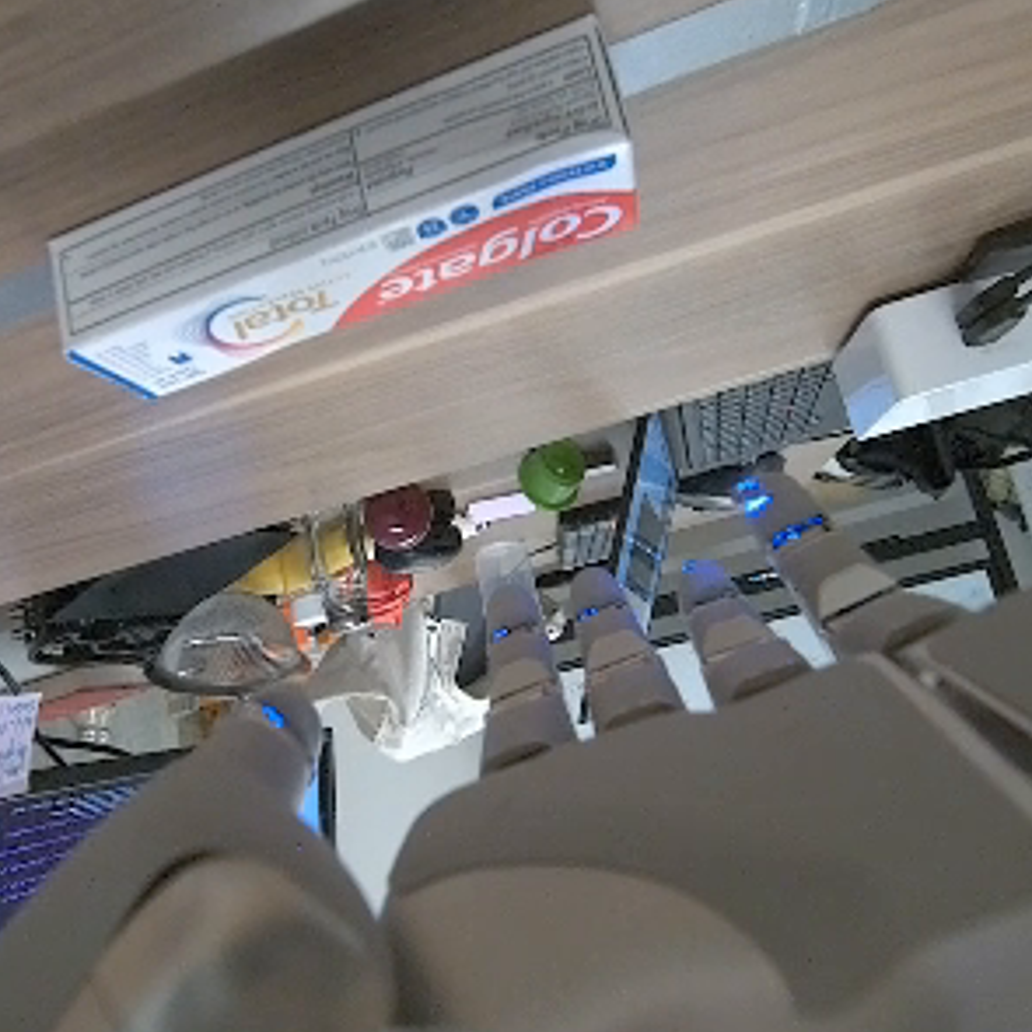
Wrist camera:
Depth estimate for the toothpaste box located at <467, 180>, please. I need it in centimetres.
Depth: 17.0cm.
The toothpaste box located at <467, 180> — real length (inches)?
I'd say 5.5in.
